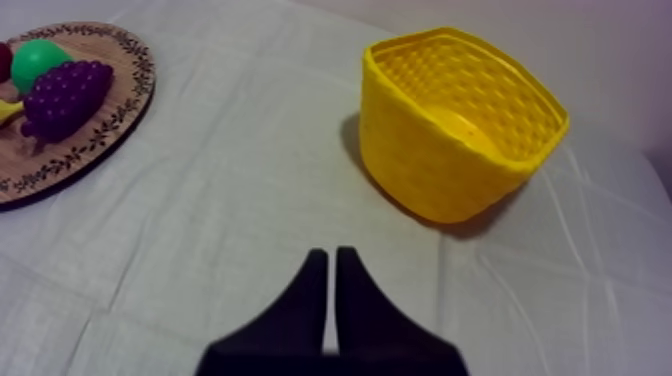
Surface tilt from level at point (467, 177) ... 82°
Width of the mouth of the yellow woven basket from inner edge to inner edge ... 207 mm
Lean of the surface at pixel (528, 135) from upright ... 14°
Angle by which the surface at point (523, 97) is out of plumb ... 7°
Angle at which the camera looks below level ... 48°
